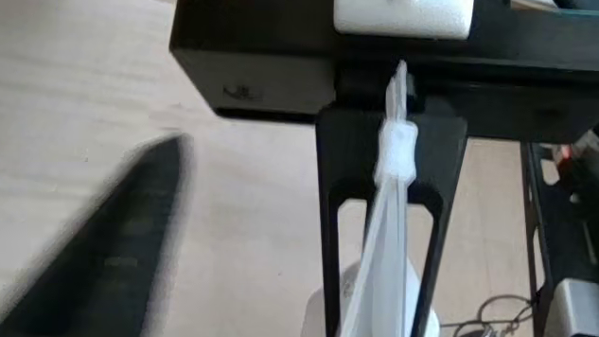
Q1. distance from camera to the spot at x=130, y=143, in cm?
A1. approximately 30.8 cm

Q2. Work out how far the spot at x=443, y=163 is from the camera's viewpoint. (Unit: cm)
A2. approximately 12.7 cm

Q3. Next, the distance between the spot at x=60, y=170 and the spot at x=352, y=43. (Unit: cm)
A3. approximately 20.9 cm

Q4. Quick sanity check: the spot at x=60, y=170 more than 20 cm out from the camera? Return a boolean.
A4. true

